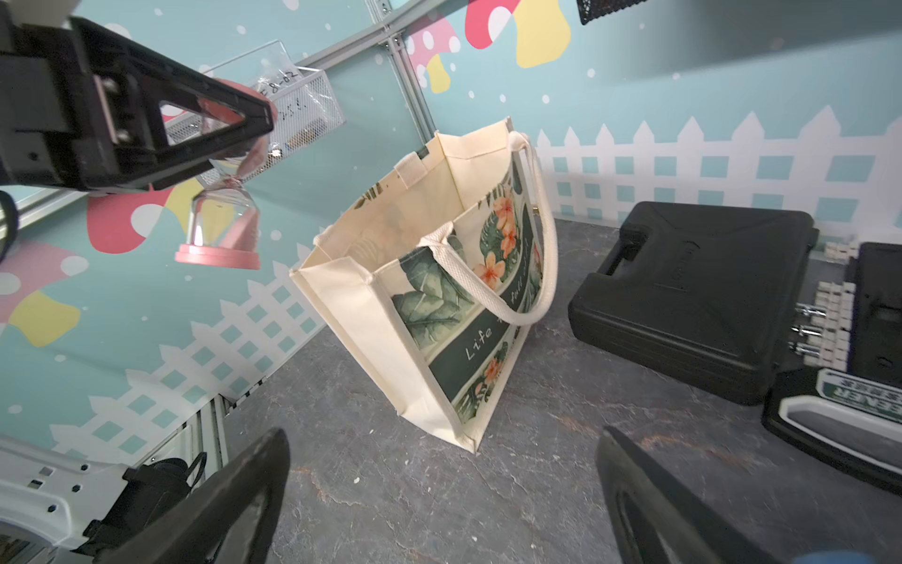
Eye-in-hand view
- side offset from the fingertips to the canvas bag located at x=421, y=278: left 2 cm
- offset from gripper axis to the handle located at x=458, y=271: right 1 cm, down 3 cm
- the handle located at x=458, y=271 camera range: 26 cm
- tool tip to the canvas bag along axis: 18 cm
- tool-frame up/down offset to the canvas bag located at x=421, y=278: down 4 cm
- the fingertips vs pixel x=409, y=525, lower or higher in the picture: higher
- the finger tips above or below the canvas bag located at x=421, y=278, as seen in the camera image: below
